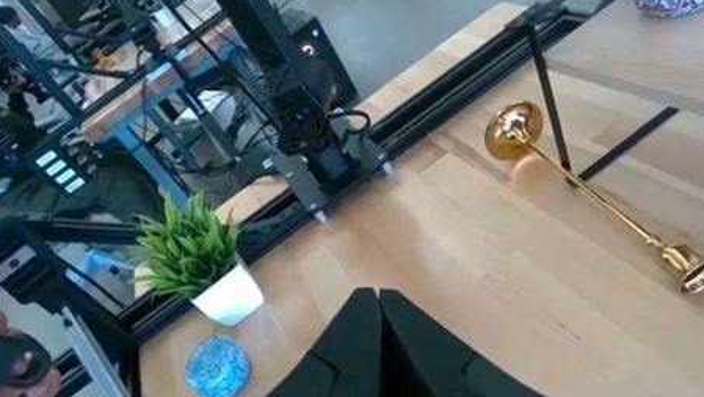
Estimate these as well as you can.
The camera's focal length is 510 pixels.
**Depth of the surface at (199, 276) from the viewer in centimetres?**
53.3 cm

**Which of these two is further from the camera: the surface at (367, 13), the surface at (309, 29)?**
the surface at (367, 13)

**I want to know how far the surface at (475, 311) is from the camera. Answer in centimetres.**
45.0 cm

